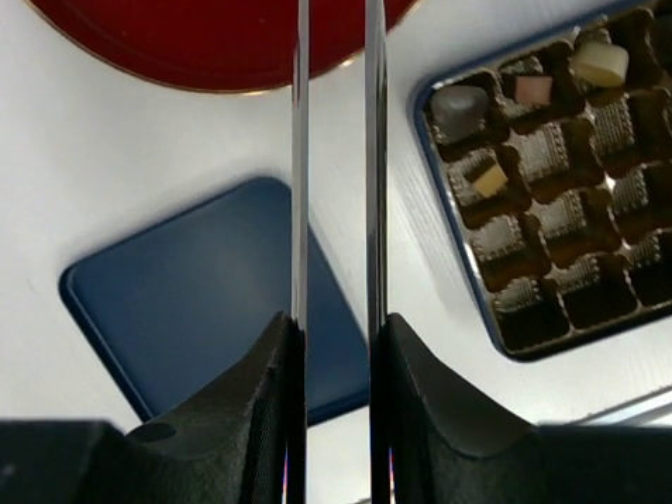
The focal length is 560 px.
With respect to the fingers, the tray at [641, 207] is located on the right.
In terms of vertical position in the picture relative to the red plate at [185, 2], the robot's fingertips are further down.
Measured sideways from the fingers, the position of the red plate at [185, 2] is 4 in to the left.
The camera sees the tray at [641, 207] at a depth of 14 in.
